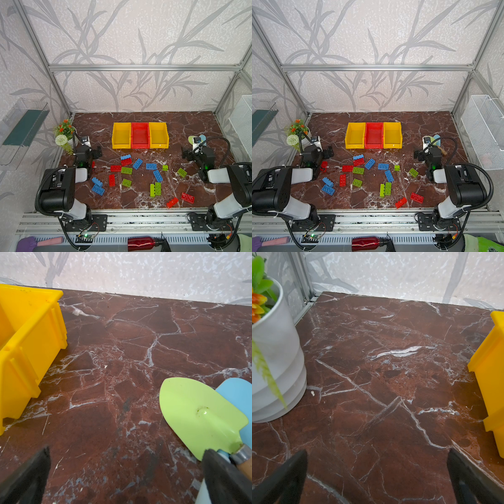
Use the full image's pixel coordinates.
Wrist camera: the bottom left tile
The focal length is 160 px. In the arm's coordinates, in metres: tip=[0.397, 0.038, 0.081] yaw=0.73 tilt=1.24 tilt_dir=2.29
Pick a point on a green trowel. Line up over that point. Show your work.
Green trowel: pixel (202, 412)
Where the gripper would land: (120, 482)
Error right in the picture ≈ 0.092 m
Error up in the picture ≈ 0.057 m
Picture right, in the arm's axes = (cos(yaw), sin(yaw)) = (cos(0.73), sin(0.73)) = (0.745, 0.667)
Picture up, in the arm's axes = (-sin(yaw), cos(yaw)) = (-0.667, 0.745)
Move = error right × picture right + error up × picture up = 0.092 × (0.745, 0.667) + 0.057 × (-0.667, 0.745) = (0.031, 0.104) m
Target = tip + move = (0.397, 0.038) + (0.031, 0.104) = (0.428, 0.142) m
Length of the move = √(0.031² + 0.104²) = 0.109 m
Lined up already (within 0.02 m)? 0.109 ≥ 0.02, so no
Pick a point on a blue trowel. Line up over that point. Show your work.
Blue trowel: pixel (248, 400)
Where the gripper would land: (120, 482)
Error right in the picture ≈ 0.150 m
Error up in the picture ≈ 0.071 m
Picture right, in the arm's axes = (cos(yaw), sin(yaw)) = (cos(0.73), sin(0.73)) = (0.745, 0.667)
Picture up, in the arm's axes = (-sin(yaw), cos(yaw)) = (-0.667, 0.745)
Move = error right × picture right + error up × picture up = 0.150 × (0.745, 0.667) + 0.071 × (-0.667, 0.745) = (0.064, 0.153) m
Target = tip + move = (0.397, 0.038) + (0.064, 0.153) = (0.461, 0.191) m
Length of the move = √(0.064² + 0.153²) = 0.166 m
Lined up already (within 0.02 m)? 0.166 ≥ 0.02, so no
